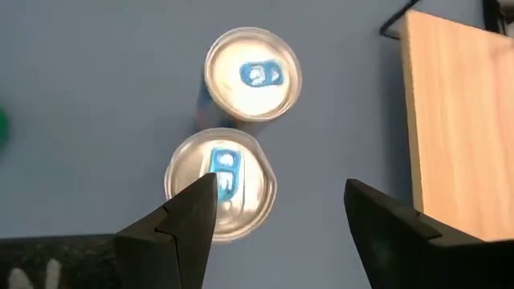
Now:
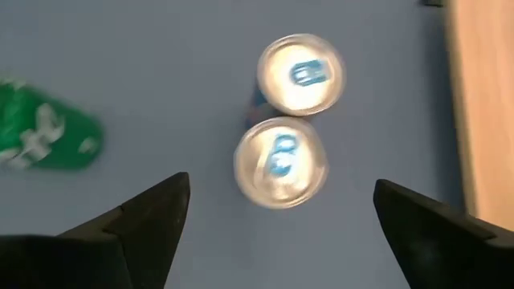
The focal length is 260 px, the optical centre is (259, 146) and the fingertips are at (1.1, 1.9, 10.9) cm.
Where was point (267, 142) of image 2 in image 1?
[203, 158]
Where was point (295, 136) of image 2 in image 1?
[235, 150]
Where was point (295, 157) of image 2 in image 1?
[237, 175]
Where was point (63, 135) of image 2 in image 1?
out of view
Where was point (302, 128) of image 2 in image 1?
[244, 140]
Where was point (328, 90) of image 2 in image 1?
[283, 95]
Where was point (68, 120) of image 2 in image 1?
out of view
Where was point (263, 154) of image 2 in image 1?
[199, 173]
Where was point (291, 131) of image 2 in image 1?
[230, 144]
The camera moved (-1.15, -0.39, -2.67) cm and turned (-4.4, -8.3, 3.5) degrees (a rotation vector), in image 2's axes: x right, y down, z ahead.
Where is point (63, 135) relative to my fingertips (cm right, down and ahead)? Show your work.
Same point in image 1: out of view, so can't triangulate
Depth by eye ≈ 19.7 cm
Right of the camera ≈ -15.0 cm
Down from the camera ≈ -0.9 cm
Offset = (right, down, depth) - fingertips = (-15.0, -0.9, 19.7) - (1.1, 1.9, 10.9) = (-16.1, -2.8, 8.8) cm
Would the fingertips close on that exact spot? no
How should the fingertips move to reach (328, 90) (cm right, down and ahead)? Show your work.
Same point in image 1: (283, 95)
Lens distortion: small
Without the rotation = (283, 95) rotated by (4.4, 8.3, -3.5) degrees = (319, 70)
Parallax in y = 70 - 90 = -20 px
Pixels from centre = 70 - 146 = -76 px
Depth = (focal length * move down - pixels from centre * move ahead) / parallax = (260 * (-0.39) - (-76) * (-2.67)) / (-20) = (-101.4 - 202.92) / (-20) = -304.32 / (-20) = 15.2 cm
Right of the camera = (x - centre x) * depth / focal length = (328 - 259) * 15.2 / 260 = 4.0 cm
Down from the camera = (y - centre y) * depth / focal length = (90 - 146) * 15.2 / 260 = -3.3 cm
Offset = (right, down, depth) - fingertips = (4.0, -3.3, 15.2) - (1.1, 1.9, 10.9) = (2.9, -5.2, 4.3) cm
Would the fingertips close on that exact spot? no
